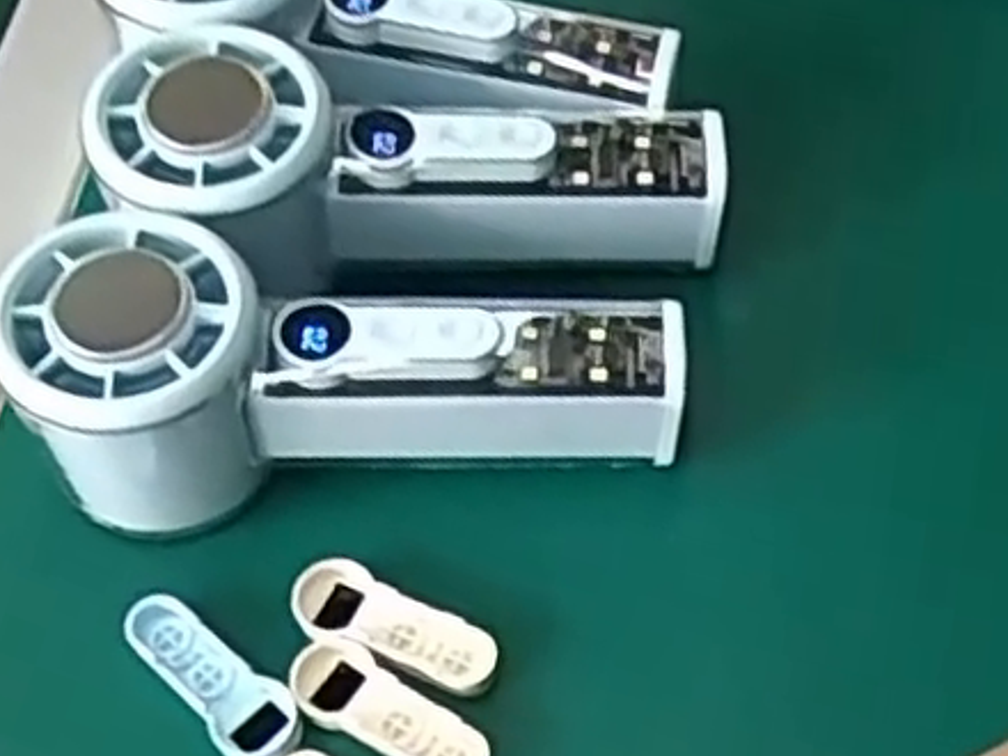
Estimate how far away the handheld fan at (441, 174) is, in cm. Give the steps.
Opposite edges: (78, 126), (720, 237)
Real size ≈ 16.4 cm
Size in the image = √((720 - 78)² + (237 - 126)²) = 652 px
Focal length ≈ 1510 px
Depth = focal length · real size / size in the image = 1510 · 16.4 / 652 = 38.0 cm
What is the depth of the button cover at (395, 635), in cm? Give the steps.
Opposite edges: (292, 584), (497, 666)
Real size ≈ 5.1 cm
Size in the image = √((497 - 292)² + (666 - 584)²) = 221 px
Depth = focal length · real size / size in the image = 1510 · 5.1 / 221 = 34.8 cm
